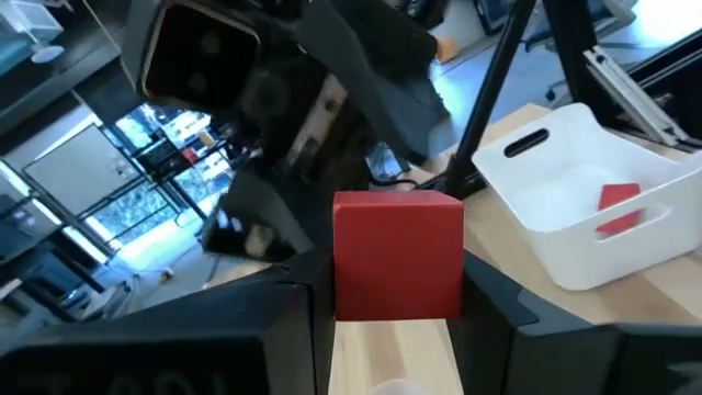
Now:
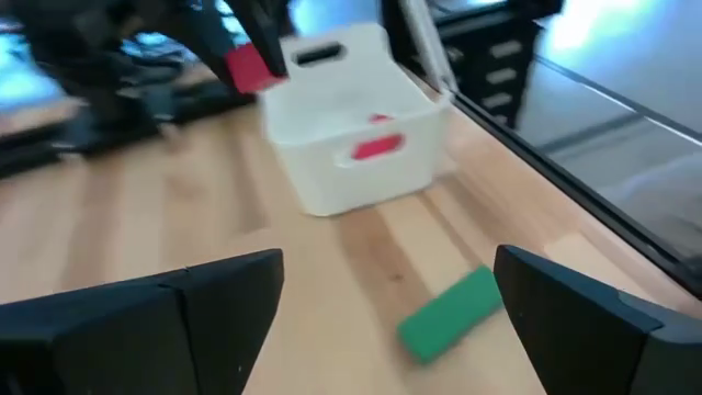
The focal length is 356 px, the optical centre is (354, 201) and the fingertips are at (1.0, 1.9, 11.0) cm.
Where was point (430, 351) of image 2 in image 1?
out of view
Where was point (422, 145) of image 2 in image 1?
[687, 206]
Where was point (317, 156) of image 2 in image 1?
[576, 237]
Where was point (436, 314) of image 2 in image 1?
out of view
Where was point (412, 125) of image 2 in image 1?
[675, 189]
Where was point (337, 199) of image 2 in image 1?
[598, 272]
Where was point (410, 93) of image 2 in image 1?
[638, 155]
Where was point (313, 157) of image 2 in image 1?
[572, 238]
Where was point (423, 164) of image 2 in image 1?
[690, 224]
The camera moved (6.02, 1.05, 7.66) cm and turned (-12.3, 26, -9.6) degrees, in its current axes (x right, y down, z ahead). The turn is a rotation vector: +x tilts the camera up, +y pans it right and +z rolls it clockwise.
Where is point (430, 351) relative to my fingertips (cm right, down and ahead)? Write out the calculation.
In image 1: out of view, so can't triangulate
Depth by eye ≈ 20.0 cm
Right of the camera = (x - centre x) * depth / focal length = (430 - 354) * 20.0 / 356 = 4.3 cm
Down from the camera = (y - centre y) * depth / focal length = (351 - 201) * 20.0 / 356 = 8.4 cm
Offset = (right, down, depth) - fingertips = (4.3, 8.4, 20.0) - (1.0, 1.9, 11.0) = (3.3, 6.5, 9.0) cm
Between the fingers? no
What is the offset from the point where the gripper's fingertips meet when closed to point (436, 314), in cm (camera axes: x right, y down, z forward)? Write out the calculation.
In image 1: out of view, so can't triangulate
Depth by eye ≈ 21.5 cm
Right of the camera = (x - centre x) * depth / focal length = (436 - 354) * 21.5 / 356 = 5.0 cm
Down from the camera = (y - centre y) * depth / focal length = (314 - 201) * 21.5 / 356 = 6.8 cm
Offset = (right, down, depth) - fingertips = (5.0, 6.8, 21.5) - (1.0, 1.9, 11.0) = (4.0, 4.9, 10.5) cm
Between the fingers? no
